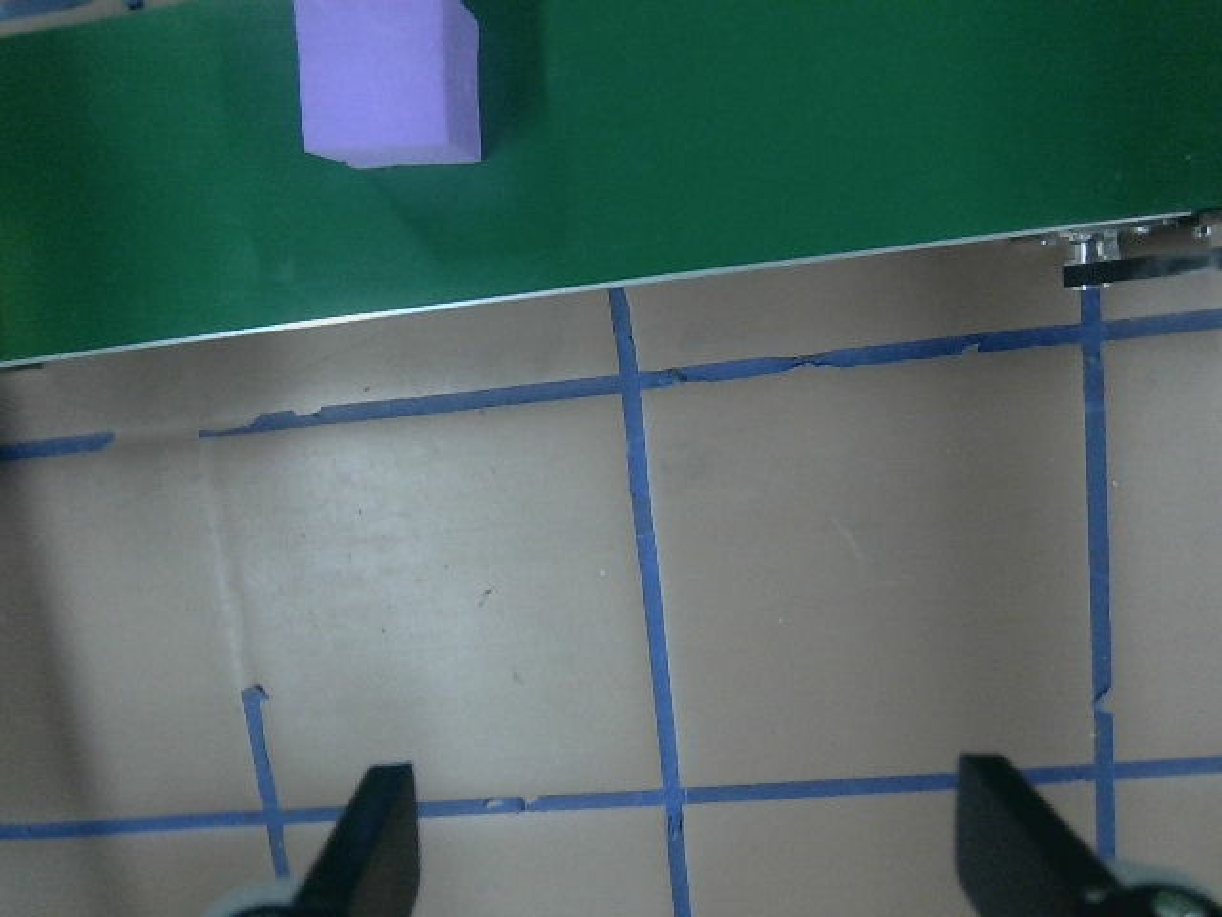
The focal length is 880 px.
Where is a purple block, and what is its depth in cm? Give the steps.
Pixel: (388, 65)
Opposite edges: (300, 84), (475, 81)
Apparent span = sqrt((475 - 300)**2 + (84 - 81)**2) = 175 px
True span ~ 7.2 cm
Depth = focal length * true span / apparent span = 880 * 7.2 / 175 = 36.2 cm
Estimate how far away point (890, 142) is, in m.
0.381
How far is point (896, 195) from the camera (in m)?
0.384
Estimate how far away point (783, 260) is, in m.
0.392
